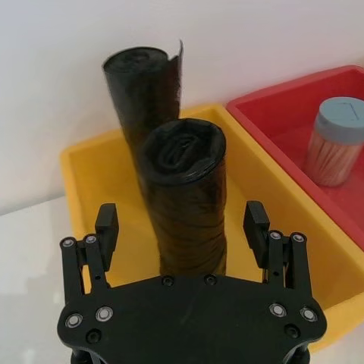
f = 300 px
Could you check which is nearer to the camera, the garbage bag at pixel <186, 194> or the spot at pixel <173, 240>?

the garbage bag at pixel <186, 194>

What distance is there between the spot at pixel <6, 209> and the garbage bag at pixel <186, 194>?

10.9 inches

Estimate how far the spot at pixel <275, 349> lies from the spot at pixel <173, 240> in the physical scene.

3.3 inches

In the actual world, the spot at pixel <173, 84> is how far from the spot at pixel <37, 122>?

5.5 inches

